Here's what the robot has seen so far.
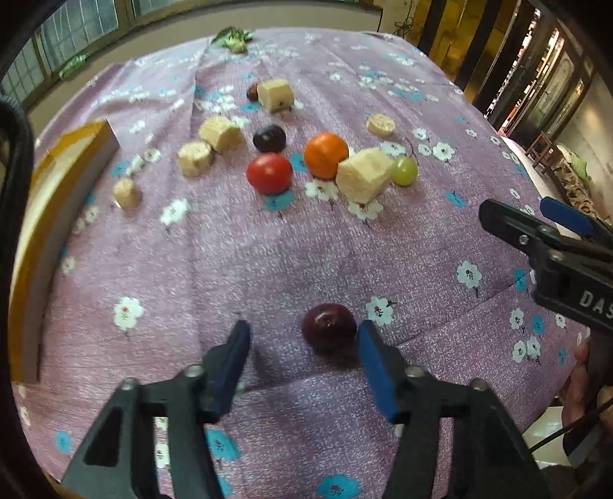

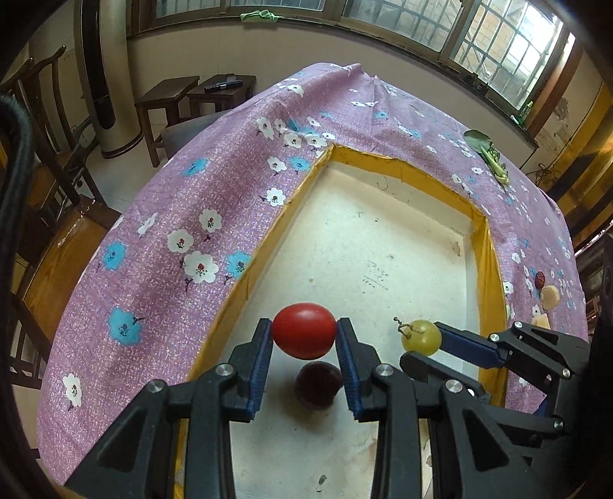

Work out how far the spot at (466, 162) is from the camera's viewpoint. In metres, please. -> About 0.343 metres from the camera.
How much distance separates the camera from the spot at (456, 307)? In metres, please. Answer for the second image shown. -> It's roughly 0.181 metres from the lens.
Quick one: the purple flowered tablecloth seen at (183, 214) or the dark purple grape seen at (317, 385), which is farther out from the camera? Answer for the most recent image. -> The purple flowered tablecloth, I'd say.
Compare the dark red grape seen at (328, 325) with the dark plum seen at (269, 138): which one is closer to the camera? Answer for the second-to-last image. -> The dark red grape is closer.
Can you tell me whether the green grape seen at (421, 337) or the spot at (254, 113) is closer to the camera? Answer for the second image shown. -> It looks like the green grape seen at (421, 337) is nearer.
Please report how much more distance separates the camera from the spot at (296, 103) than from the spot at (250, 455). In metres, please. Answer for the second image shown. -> The spot at (296, 103) sits 0.139 metres further back.
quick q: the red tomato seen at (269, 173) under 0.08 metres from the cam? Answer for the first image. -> nope
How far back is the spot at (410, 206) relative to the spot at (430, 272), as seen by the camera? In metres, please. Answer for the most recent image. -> Close to 0.035 metres.
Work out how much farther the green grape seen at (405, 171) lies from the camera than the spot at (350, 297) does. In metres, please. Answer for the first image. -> The gap is 0.024 metres.
